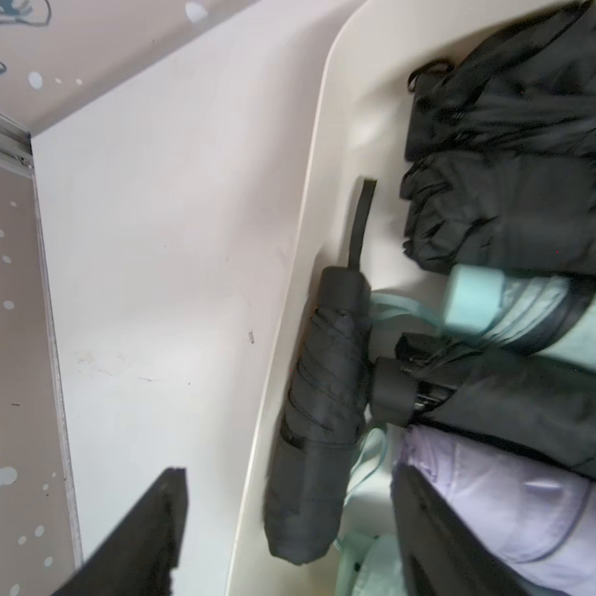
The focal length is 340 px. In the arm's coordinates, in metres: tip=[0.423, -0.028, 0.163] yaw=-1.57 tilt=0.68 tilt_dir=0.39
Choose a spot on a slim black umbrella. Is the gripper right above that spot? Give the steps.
Slim black umbrella: at (322, 408)
Where the gripper would land: (340, 415)
Offset right in the picture ≈ -0.010 m
Offset up in the picture ≈ 0.004 m
Picture right, in the arm's axes = (cos(yaw), sin(yaw)) = (cos(-1.57), sin(-1.57)) = (0.001, -1.000)
Picture up, in the arm's axes = (-sin(yaw), cos(yaw)) = (1.000, 0.001)
Move = offset right × picture right + offset up × picture up = -0.010 × (0.001, -1.000) + 0.004 × (1.000, 0.001) = (0.004, 0.010) m
Goal = tip + move = (0.423, -0.028) + (0.004, 0.010) = (0.427, -0.018) m
Distance to move = √(0.004² + 0.010²) = 0.011 m
Lined up (within 0.02 m)? 0.011 < 0.02, so yes
